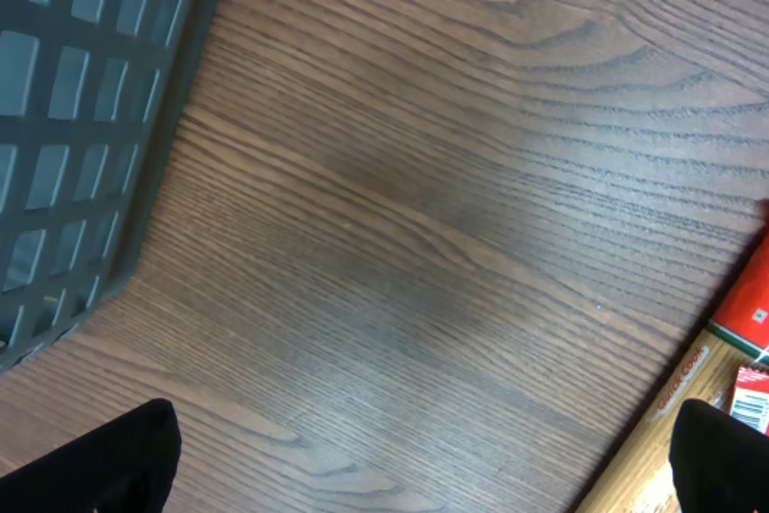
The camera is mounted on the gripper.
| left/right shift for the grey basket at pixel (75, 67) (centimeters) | left: 12 |
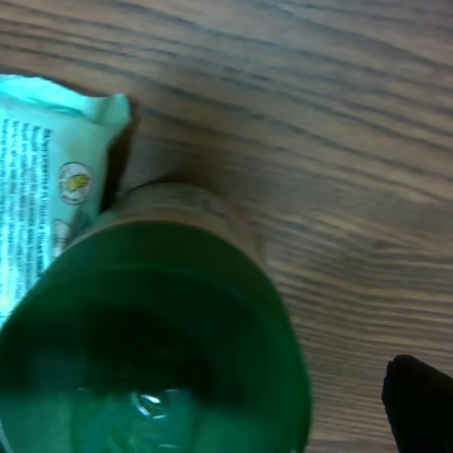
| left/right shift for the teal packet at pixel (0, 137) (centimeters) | left: 6 |
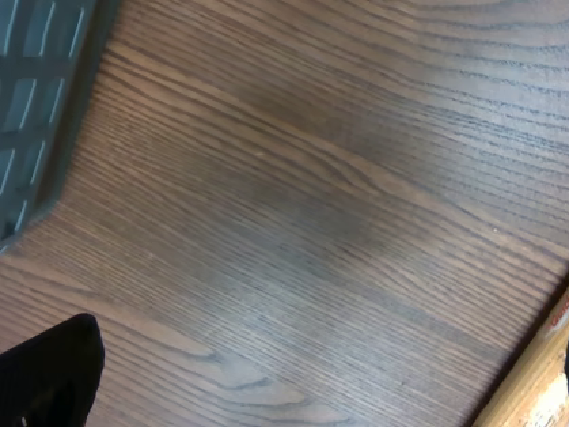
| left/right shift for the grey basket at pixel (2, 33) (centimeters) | left: 13 |
